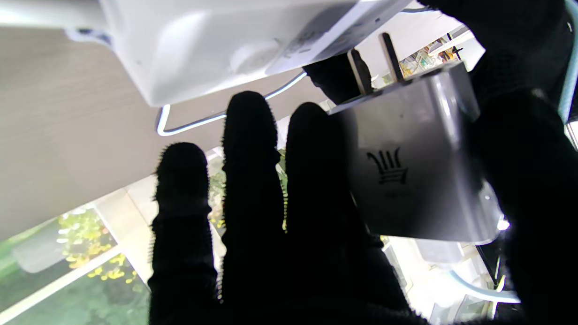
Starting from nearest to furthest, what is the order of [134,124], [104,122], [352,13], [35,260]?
[352,13] → [104,122] → [134,124] → [35,260]

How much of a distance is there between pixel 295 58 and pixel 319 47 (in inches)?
0.47

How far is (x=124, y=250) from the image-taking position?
15.81 inches

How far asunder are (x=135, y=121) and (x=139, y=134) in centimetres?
3.6

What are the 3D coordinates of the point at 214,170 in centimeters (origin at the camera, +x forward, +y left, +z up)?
(51.9, 14.8, -1.5)

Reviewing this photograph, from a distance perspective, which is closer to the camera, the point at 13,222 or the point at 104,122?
the point at 104,122

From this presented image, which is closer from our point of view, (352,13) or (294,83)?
(352,13)

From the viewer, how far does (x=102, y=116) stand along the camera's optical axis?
140 millimetres

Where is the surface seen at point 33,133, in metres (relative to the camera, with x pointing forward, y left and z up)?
(0.121, 0.118, 0.013)

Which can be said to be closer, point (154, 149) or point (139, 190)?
point (154, 149)

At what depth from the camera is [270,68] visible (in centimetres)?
10.1

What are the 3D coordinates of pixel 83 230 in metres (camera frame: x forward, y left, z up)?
(0.375, 0.293, -0.097)

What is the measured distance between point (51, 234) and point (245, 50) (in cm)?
43.3

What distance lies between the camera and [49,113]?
112 millimetres

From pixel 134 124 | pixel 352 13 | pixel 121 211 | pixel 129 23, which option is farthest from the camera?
pixel 121 211

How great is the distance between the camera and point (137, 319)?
0.395 meters

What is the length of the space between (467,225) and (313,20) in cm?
7.9

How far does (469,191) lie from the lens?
0.237 ft

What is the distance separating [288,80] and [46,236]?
1.246ft

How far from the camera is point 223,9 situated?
0.181ft

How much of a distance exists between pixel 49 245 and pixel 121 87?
0.363 metres

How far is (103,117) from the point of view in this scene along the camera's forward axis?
0.142m

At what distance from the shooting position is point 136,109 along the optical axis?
0.153 meters
